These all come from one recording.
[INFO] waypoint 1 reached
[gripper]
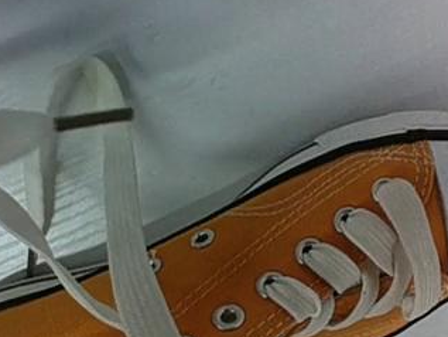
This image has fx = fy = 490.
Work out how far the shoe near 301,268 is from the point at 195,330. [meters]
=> Roughly 0.040 m
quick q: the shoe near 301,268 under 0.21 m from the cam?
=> Yes
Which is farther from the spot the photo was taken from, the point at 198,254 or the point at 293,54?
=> The point at 293,54
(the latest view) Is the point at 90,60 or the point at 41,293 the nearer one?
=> The point at 41,293
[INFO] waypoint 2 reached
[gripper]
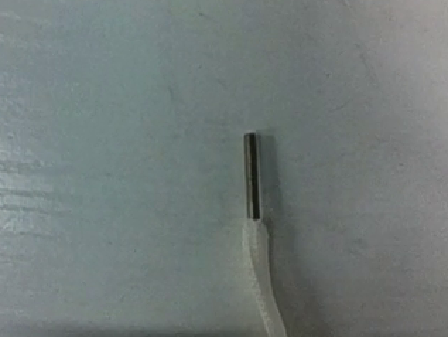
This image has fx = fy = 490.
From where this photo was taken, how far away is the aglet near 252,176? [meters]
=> Roughly 0.102 m
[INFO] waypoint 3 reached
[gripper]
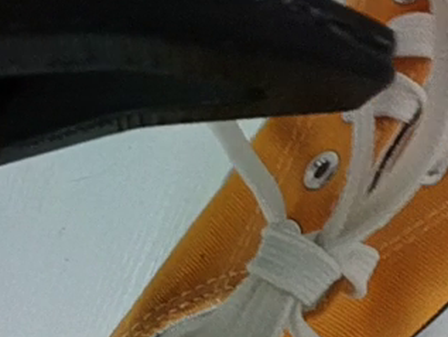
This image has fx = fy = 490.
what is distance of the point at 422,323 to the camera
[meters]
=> Roughly 0.118 m
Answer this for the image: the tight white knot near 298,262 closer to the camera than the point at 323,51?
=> No
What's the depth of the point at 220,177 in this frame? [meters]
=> Roughly 0.174 m
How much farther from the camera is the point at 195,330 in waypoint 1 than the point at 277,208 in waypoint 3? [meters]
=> 0.034 m
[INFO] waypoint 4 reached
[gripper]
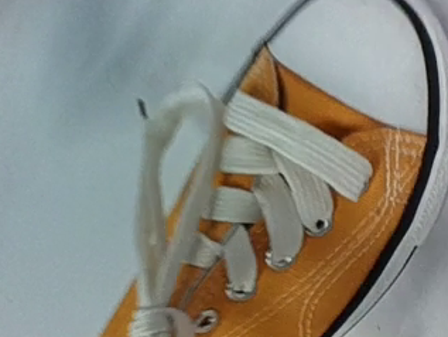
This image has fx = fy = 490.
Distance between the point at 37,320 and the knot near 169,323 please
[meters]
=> Roughly 0.162 m
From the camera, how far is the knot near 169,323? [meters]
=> Roughly 0.144 m
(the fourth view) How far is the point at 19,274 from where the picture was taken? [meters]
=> Roughly 0.281 m
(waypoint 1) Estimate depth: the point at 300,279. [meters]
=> Roughly 0.152 m
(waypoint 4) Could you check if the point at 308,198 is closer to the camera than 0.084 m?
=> No
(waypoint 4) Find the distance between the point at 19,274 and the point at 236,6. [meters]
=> Roughly 0.204 m
